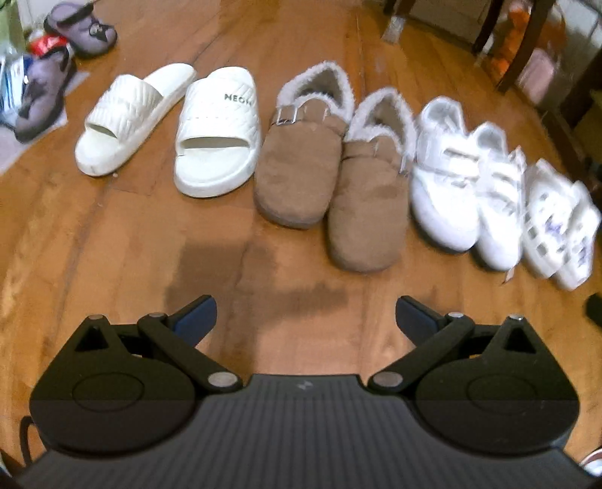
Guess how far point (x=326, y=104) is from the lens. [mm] approx. 305 millimeters
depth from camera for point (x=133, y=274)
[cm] approx. 27 centimeters
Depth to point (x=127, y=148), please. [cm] approx. 31 centimeters
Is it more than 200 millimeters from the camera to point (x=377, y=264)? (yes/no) yes
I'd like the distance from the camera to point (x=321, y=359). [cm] approx. 27 centimeters
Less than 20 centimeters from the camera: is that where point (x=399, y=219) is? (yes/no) no
